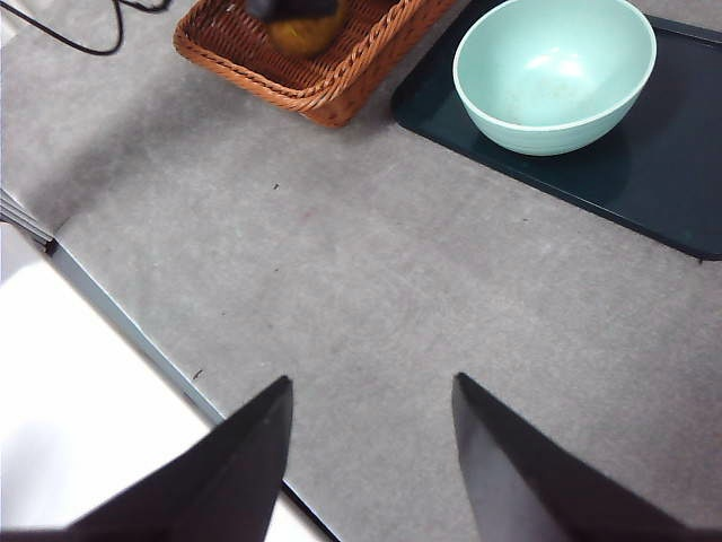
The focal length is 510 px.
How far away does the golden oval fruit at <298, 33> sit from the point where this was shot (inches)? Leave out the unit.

16.5

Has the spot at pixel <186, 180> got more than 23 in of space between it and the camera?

No

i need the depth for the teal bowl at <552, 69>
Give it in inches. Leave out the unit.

14.9

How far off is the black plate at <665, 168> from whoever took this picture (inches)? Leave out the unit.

12.8

